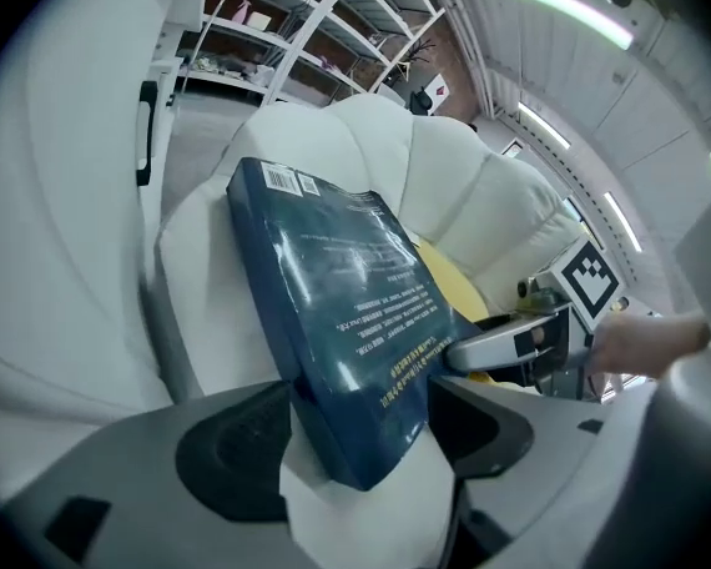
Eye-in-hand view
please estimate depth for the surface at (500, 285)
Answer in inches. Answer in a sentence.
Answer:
It's roughly 14.8 inches from the lens.
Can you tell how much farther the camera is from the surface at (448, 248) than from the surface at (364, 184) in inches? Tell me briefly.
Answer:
Approximately 5.8 inches.
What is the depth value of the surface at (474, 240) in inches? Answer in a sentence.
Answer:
The surface at (474, 240) sits about 15.9 inches away.
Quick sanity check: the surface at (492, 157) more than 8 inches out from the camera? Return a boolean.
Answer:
True
